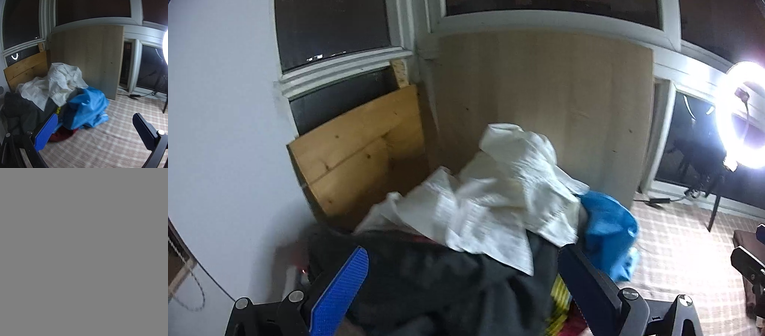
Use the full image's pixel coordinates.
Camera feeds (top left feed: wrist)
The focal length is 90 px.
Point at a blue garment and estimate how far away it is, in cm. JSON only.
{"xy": [87, 106], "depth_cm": 32.7}
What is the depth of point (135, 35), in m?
0.369
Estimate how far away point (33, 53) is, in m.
0.560
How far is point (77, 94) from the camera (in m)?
0.395
